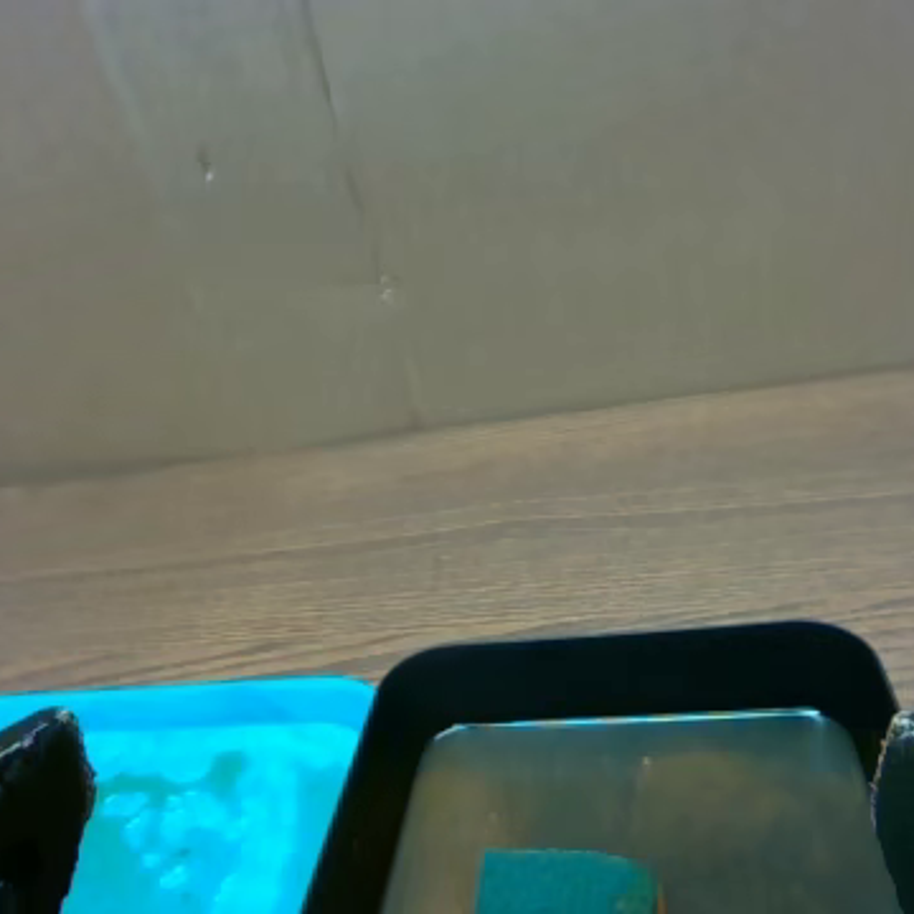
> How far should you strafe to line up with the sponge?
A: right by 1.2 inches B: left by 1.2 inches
A
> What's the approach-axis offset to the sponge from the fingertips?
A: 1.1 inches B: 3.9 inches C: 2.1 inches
B
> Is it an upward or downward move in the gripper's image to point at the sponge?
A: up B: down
B
